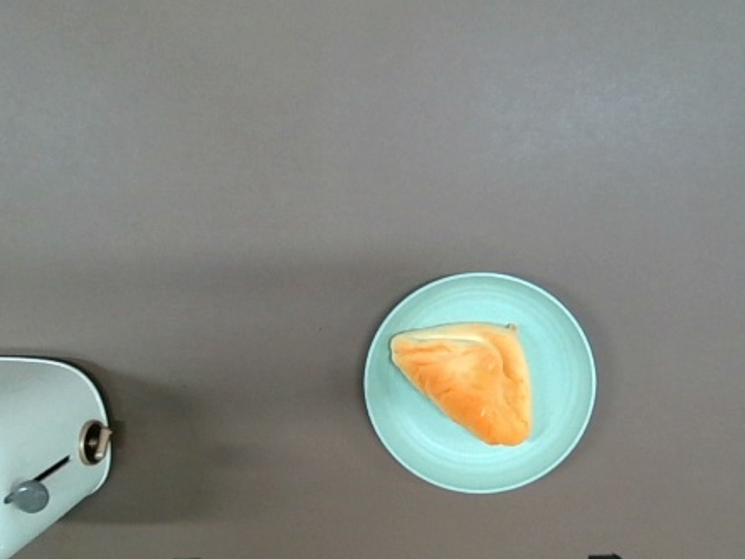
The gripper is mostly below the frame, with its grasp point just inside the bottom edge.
1. Quick sanity check: is the toaster button at pixel (29, 495) closer than 980 millimetres to the end effector tips?
a. Yes b. No
a.
